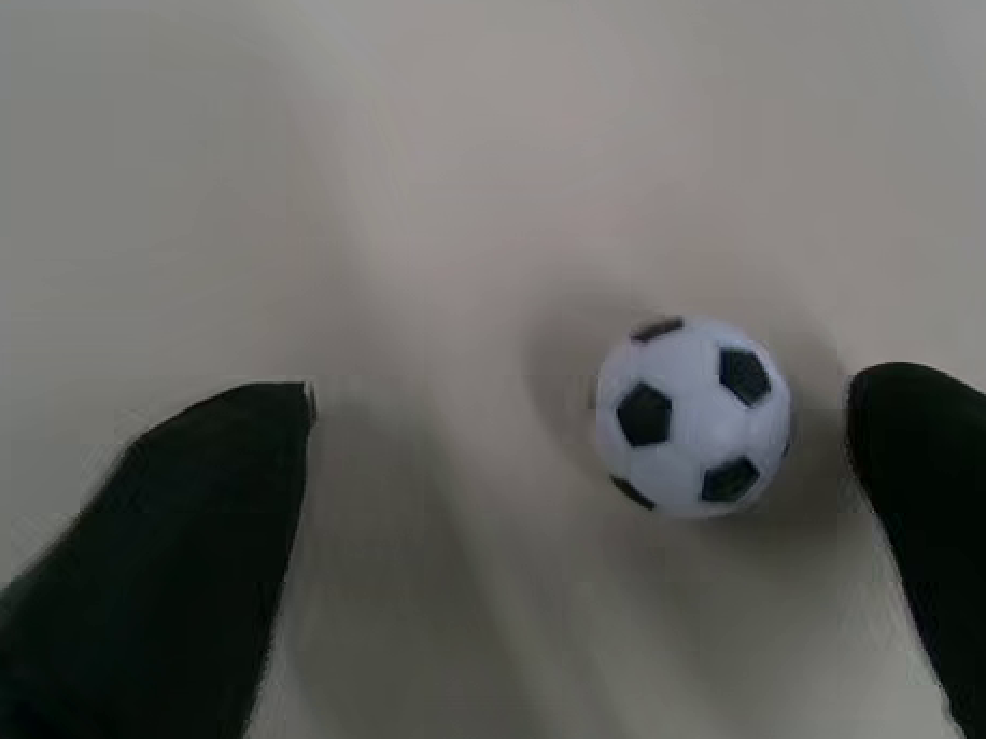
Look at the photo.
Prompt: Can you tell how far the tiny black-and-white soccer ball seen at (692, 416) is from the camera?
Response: 3.5 inches.

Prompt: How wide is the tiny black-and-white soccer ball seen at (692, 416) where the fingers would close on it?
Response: 0.8 inches.

